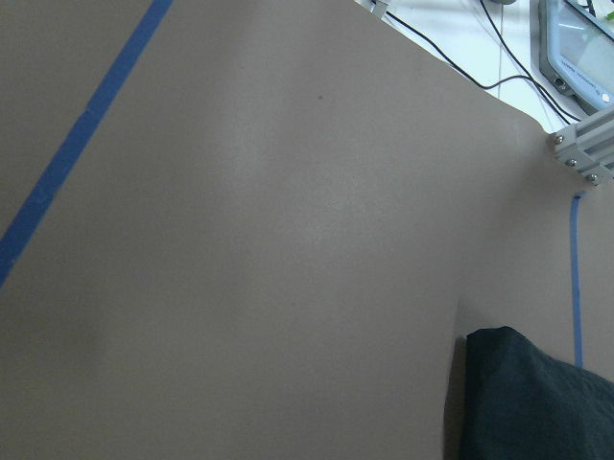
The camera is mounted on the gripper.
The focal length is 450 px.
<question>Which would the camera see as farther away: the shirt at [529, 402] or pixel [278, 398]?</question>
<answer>shirt at [529, 402]</answer>
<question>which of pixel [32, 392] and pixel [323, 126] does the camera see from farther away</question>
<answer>pixel [323, 126]</answer>
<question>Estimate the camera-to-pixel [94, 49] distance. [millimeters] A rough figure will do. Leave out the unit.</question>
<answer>253</answer>
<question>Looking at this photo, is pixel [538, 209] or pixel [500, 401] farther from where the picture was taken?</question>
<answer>pixel [538, 209]</answer>
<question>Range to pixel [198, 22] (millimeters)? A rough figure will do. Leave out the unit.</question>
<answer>293</answer>
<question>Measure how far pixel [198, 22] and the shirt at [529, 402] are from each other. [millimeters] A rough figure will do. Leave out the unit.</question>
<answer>328</answer>
